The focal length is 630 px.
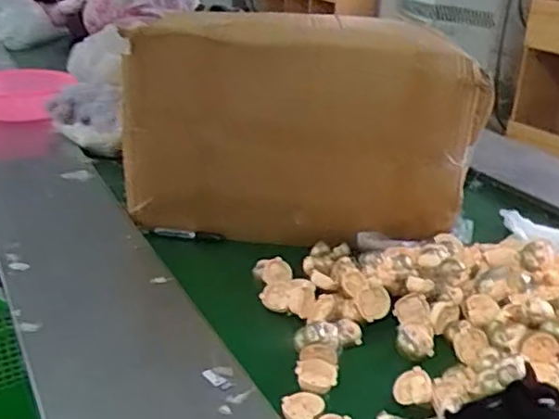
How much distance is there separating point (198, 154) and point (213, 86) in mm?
133

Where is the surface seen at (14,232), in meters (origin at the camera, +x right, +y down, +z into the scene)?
(-0.451, 0.039, 1.085)

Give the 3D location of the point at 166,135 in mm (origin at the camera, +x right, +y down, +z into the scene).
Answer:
(-197, -128, 1107)

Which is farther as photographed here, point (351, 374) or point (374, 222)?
point (374, 222)

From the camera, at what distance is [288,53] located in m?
1.021

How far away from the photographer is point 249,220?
1.173 m

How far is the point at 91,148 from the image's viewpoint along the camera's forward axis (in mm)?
1452

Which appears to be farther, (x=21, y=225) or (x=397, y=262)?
(x=21, y=225)

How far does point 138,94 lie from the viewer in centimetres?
106.3

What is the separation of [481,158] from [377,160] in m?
0.482

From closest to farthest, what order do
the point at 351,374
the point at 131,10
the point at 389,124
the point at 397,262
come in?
1. the point at 351,374
2. the point at 397,262
3. the point at 389,124
4. the point at 131,10

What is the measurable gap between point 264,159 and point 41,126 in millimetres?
705

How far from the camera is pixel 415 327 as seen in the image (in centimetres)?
87.7

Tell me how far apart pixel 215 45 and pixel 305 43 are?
0.484ft

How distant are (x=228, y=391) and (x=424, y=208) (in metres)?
0.535

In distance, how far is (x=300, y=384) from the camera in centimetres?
79.6

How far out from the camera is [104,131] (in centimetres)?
149.1

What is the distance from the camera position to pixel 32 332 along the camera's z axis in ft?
2.810

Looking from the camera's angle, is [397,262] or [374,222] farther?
[374,222]

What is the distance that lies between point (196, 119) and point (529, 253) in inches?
22.86

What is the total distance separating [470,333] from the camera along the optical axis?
2.856 ft

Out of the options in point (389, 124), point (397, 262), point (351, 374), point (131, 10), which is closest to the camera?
point (351, 374)

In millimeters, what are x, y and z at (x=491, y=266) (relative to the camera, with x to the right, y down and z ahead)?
(344, 92, 1022)
